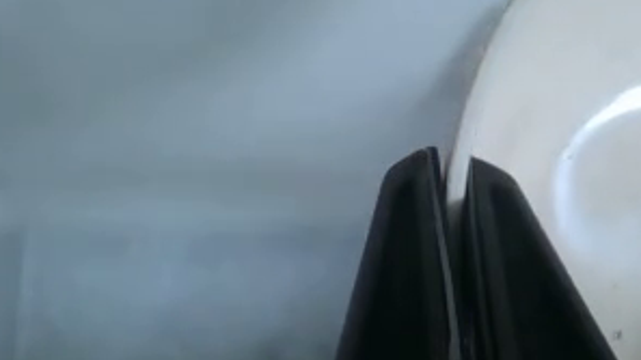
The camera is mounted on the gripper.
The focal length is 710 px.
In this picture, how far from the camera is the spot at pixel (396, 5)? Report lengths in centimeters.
Around 32.1 cm
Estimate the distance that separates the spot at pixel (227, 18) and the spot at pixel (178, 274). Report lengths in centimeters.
Around 67.2 cm
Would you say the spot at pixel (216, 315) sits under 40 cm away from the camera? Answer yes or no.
No
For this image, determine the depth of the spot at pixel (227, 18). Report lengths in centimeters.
Around 33.0 cm
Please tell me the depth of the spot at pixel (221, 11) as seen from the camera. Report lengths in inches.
Around 12.7 in
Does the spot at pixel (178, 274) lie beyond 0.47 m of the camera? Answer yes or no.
Yes
